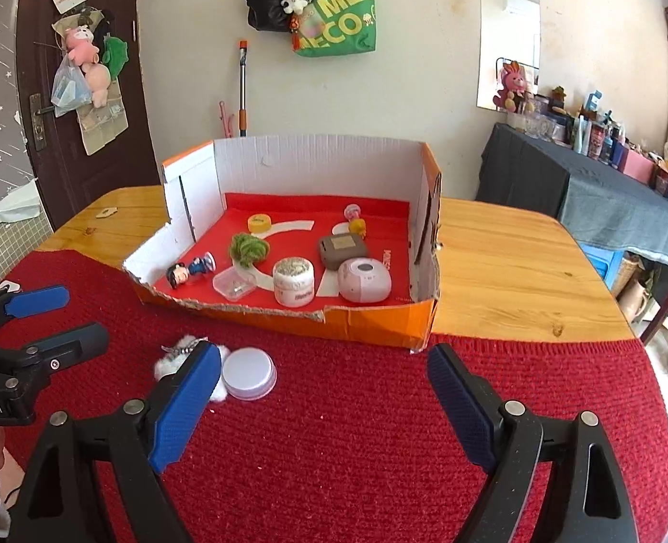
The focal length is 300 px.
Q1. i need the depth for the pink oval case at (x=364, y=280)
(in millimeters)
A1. 239

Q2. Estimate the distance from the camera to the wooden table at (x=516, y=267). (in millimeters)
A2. 309

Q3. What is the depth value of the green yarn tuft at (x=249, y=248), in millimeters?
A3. 287

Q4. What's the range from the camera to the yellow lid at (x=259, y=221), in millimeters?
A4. 353

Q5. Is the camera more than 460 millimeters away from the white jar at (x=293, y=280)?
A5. no

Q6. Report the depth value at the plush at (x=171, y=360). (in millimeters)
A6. 190

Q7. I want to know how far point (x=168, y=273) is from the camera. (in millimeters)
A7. 255

